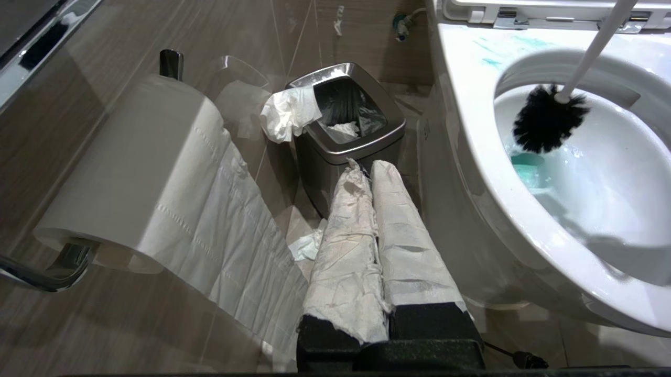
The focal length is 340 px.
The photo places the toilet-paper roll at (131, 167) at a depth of 17.4 centimeters.
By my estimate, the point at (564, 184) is 58.1 centimeters from the camera.
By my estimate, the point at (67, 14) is 19.0 centimeters from the camera.
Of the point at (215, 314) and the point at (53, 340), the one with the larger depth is the point at (215, 314).
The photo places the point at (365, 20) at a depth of 93.9 centimeters.
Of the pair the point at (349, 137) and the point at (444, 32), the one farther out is the point at (349, 137).
